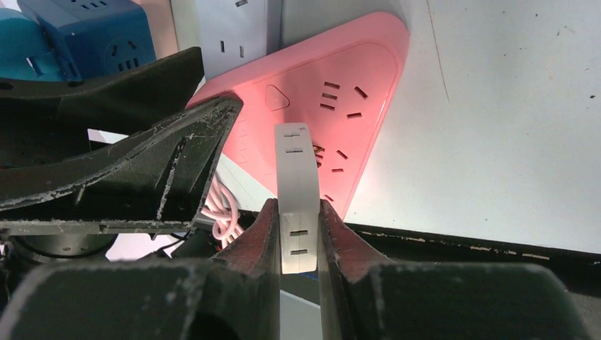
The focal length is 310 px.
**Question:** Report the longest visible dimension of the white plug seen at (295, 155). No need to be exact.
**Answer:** ~72 mm

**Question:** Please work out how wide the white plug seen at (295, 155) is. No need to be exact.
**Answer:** ~17 mm

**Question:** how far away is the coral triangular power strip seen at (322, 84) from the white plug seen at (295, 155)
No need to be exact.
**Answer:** ~36 mm

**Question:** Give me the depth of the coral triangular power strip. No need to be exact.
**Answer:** ~143 mm

